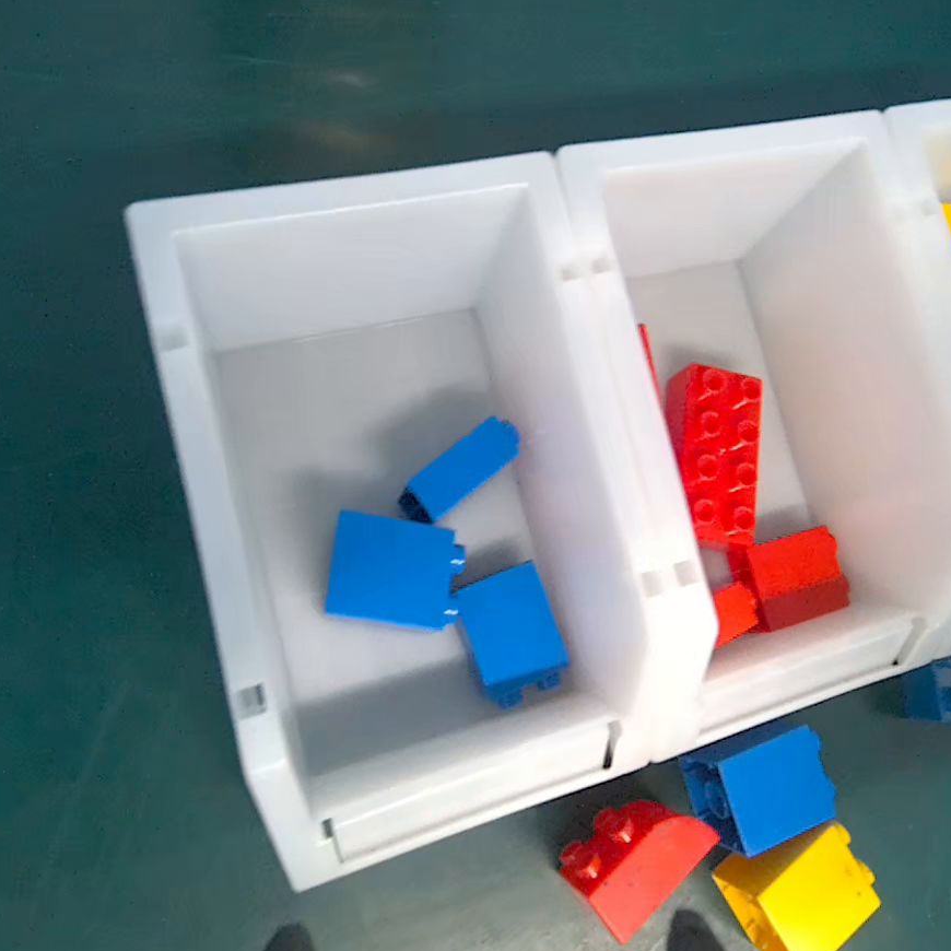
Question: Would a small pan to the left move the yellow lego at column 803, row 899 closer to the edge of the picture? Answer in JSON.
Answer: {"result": "yes"}

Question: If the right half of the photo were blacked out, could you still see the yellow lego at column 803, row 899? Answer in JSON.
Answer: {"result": "no"}

